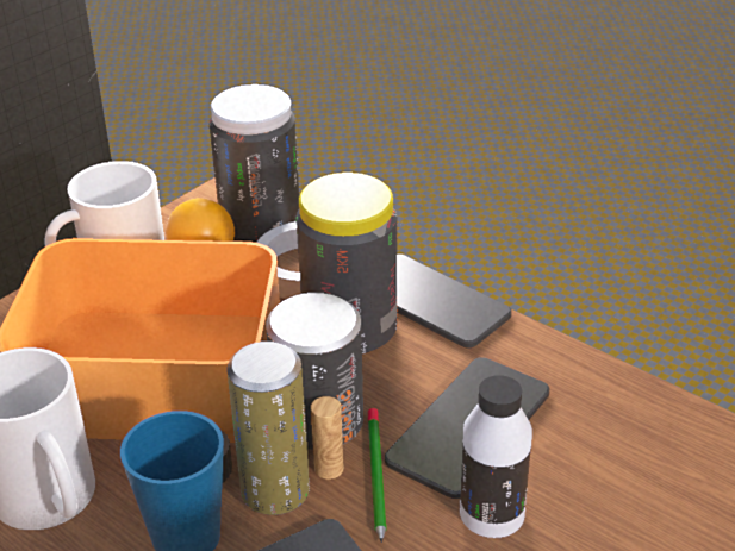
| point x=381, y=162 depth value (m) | 2.938 |
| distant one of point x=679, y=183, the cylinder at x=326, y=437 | point x=679, y=183 |
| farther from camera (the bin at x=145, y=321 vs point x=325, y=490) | bin at x=145, y=321 |
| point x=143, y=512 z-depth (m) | 0.830 |
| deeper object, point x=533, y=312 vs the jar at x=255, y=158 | point x=533, y=312 |
